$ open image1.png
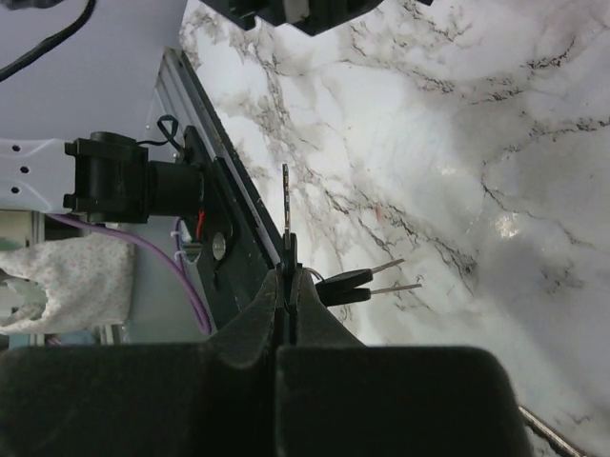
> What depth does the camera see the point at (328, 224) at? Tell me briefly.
It's about 27.4 cm away.
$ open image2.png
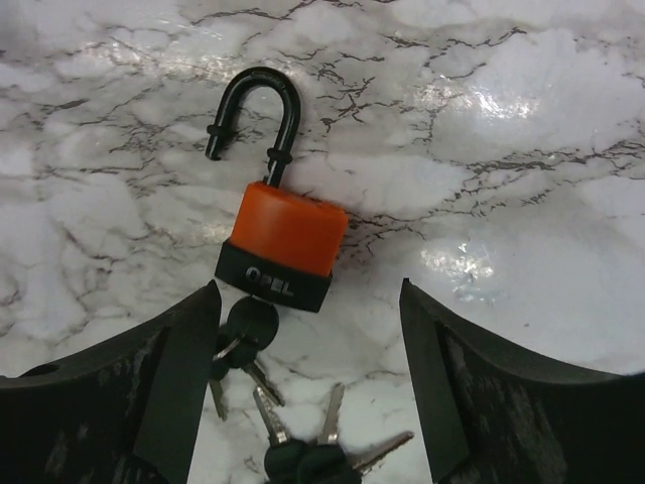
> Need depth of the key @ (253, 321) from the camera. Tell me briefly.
Somewhere near 16.9 cm.
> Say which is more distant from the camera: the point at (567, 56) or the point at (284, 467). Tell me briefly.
I think the point at (284, 467).
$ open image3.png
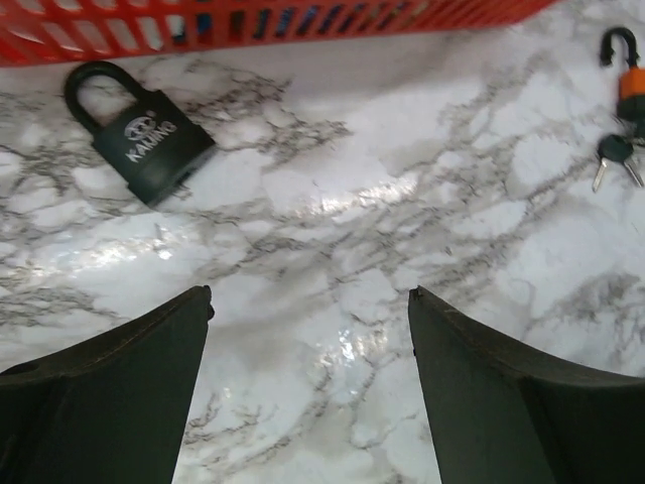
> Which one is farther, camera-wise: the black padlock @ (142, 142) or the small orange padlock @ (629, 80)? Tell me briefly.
It's the small orange padlock.
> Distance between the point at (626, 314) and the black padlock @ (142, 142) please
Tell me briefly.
That's roughly 42.5 cm.
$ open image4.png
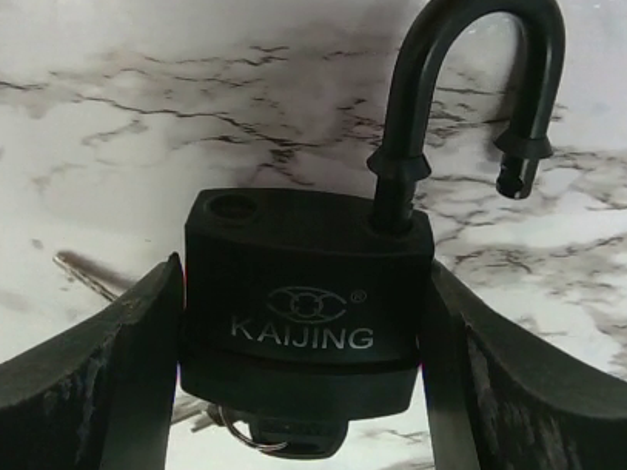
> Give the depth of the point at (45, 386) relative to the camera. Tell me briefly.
Its depth is about 7.6 cm.
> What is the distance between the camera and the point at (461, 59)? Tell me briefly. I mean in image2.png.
The depth is 14.7 cm.
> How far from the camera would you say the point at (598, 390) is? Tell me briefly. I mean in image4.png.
Roughly 6.9 cm from the viewpoint.
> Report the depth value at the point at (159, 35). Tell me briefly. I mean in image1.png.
Close to 56.7 cm.
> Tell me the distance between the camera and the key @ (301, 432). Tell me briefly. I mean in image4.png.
About 14.7 cm.
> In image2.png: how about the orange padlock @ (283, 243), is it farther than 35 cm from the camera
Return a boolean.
False
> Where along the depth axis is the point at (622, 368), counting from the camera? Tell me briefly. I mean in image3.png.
35.8 cm or so.
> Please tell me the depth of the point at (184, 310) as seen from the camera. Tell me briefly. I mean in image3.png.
The camera is 12.5 cm from the point at (184, 310).
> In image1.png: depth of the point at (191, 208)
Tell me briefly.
43.2 cm from the camera.
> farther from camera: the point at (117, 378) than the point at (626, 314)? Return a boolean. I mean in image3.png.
False
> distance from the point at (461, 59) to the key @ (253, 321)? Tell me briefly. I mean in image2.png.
About 13.2 cm, straight-line.
